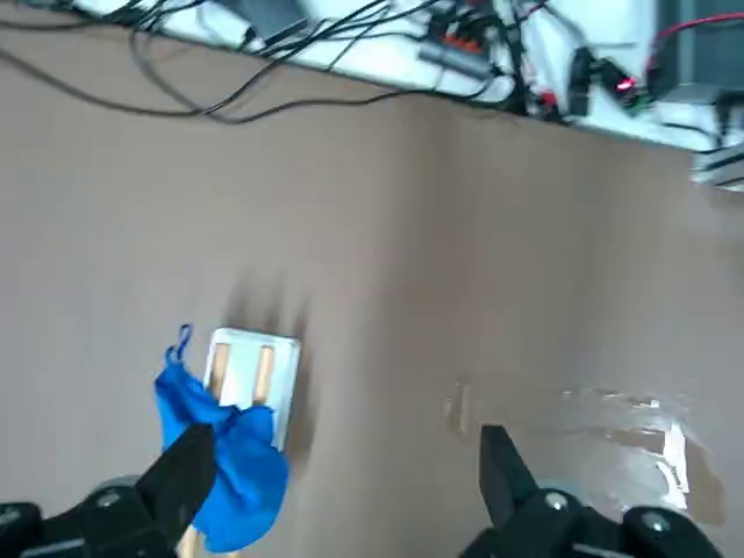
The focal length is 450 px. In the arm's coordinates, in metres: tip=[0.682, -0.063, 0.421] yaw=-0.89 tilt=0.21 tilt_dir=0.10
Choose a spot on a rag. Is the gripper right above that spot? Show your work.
Rag: at (227, 459)
Going straight down, the gripper lands at: (334, 340)
Error right in the image ≈ -0.099 m
Error up in the image ≈ -0.096 m
Image right, in the arm's axes = (cos(yaw), sin(yaw)) = (cos(-0.89), sin(-0.89)) = (0.629, -0.777)
Image up, in the arm's axes = (-sin(yaw), cos(yaw)) = (0.777, 0.629)
Move = error right × image right + error up × image up = -0.099 × (0.629, -0.777) + (-0.096) × (0.777, 0.629) = (-0.137, 0.017) m
Goal = tip + move = (0.682, -0.063) + (-0.137, 0.017) = (0.545, -0.046) m
Length of the move = √((-0.137)² + 0.017²) = 0.138 m
Lined up (within 0.02 m)? 0.138 ≥ 0.02, so no
